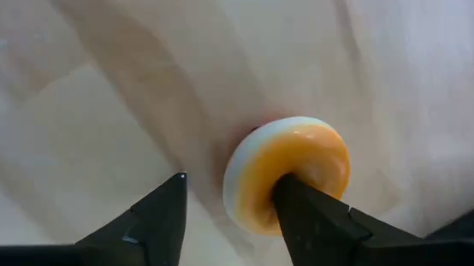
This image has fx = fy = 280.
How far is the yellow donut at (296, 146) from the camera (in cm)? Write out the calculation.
Physical span ≈ 5.1 cm
Opposite edges: (226, 207), (341, 137)
Span in pixels = √((341 − 226)² + (207 − 137)²) = 135 px
Distance = focal length × physical span ÷ span in pixels = 280 × 5.1 ÷ 135 = 10.6 cm
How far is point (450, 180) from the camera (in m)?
0.151
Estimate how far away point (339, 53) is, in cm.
10.4
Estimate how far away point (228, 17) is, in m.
0.090
